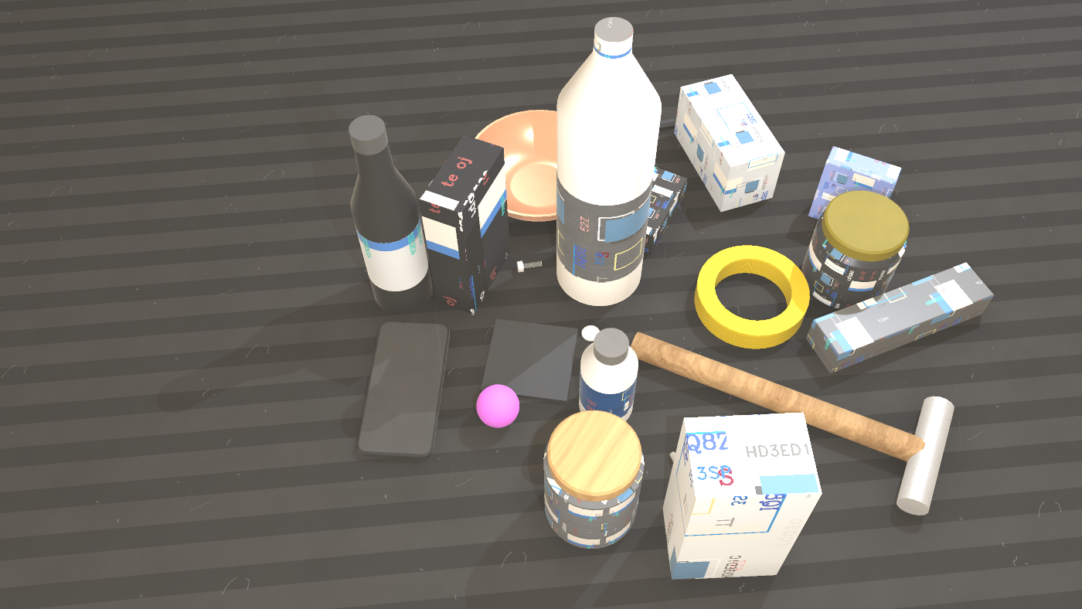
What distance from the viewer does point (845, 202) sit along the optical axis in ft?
3.001

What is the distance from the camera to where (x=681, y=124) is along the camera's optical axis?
107.3 cm

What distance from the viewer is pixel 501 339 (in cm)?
93.7

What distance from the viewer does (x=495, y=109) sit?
1129 millimetres

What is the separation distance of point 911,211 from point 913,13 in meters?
0.341

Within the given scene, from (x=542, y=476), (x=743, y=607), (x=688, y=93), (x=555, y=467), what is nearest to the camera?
(x=555, y=467)

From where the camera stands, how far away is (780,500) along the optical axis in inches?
26.45

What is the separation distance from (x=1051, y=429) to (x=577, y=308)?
457 millimetres

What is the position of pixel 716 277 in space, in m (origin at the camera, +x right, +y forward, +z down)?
(0.177, 0.958, -0.027)

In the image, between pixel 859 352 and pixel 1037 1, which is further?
pixel 1037 1

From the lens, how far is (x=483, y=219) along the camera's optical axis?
35.07 inches

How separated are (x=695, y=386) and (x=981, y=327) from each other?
0.974ft

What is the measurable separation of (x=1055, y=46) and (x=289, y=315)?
3.208 ft

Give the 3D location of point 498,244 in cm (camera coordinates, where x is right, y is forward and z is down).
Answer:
(-4.3, 96.0, -6.0)

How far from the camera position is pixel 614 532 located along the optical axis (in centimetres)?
79.3

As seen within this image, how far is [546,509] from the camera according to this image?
2.669 feet

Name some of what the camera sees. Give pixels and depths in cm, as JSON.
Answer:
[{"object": "bottle", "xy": [608, 374], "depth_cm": 81.8}]

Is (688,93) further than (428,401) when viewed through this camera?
Yes
